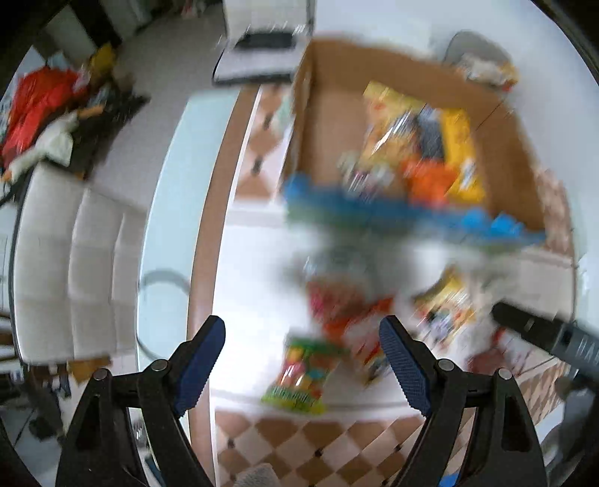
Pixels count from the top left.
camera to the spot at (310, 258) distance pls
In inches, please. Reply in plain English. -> Looking through the camera, the spot at (310, 258) is about 9.9 inches away.
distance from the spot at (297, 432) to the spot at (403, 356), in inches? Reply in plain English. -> The real-world distance between the spot at (297, 432) and the spot at (403, 356) is approximately 8.9 inches.
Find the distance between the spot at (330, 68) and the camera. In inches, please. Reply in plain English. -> From the lens, the spot at (330, 68) is about 9.9 inches away.
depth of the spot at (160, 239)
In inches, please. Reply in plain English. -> The z-distance from the camera to the spot at (160, 239) is 10.3 inches.
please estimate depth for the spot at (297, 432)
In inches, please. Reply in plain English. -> From where the picture was taken, the spot at (297, 432) is about 8.5 inches away.
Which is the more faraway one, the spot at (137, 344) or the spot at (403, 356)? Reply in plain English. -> Checking the spot at (137, 344) against the spot at (403, 356), the farther from the camera turns out to be the spot at (137, 344).
